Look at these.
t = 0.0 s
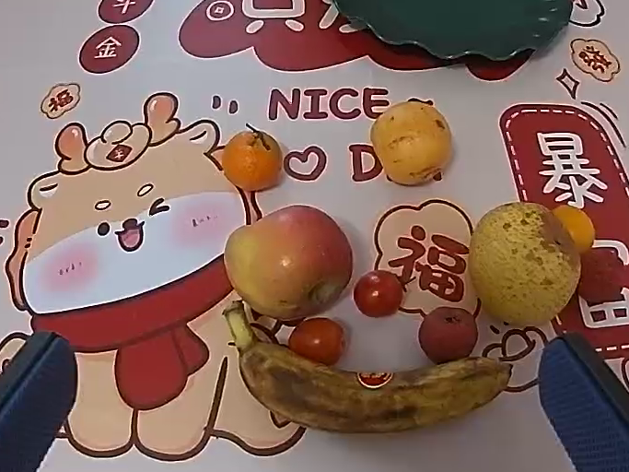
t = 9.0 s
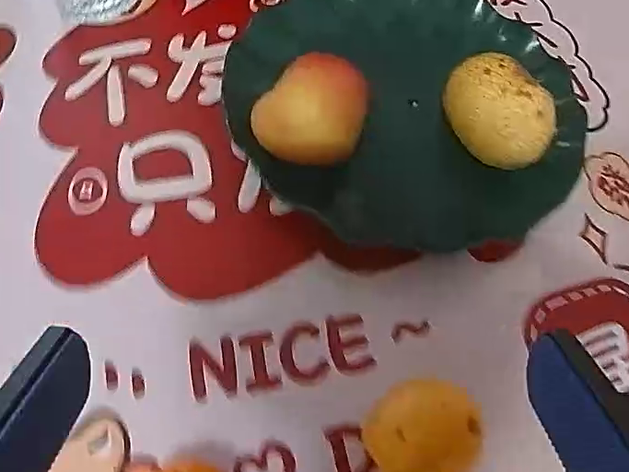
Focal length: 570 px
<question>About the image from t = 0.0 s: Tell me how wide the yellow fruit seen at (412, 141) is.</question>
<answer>about 5.2 centimetres</answer>
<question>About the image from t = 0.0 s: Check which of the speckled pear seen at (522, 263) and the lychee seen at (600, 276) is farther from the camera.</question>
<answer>the lychee</answer>
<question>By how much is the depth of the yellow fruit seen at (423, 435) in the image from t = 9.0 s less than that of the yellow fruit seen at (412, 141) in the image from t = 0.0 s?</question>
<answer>13.7 centimetres</answer>
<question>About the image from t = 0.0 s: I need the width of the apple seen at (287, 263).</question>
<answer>about 6.8 centimetres</answer>
